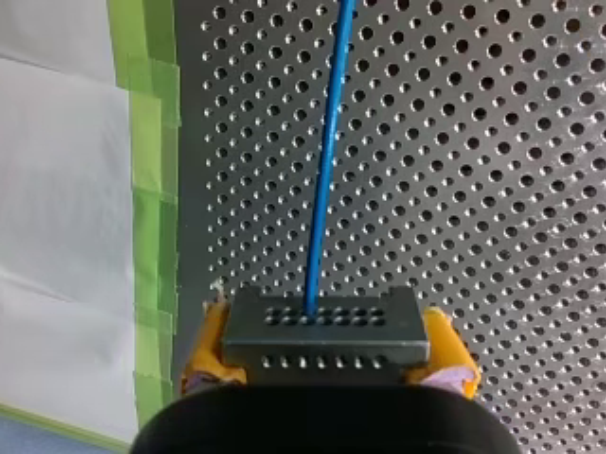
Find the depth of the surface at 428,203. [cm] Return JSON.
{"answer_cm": 41.1}
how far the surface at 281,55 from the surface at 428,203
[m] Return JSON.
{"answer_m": 0.146}
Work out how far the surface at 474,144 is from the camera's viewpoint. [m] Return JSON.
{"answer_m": 0.385}
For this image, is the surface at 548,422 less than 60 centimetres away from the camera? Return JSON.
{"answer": true}
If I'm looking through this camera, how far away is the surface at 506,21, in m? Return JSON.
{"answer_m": 0.342}
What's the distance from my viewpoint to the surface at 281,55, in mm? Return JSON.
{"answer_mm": 390}
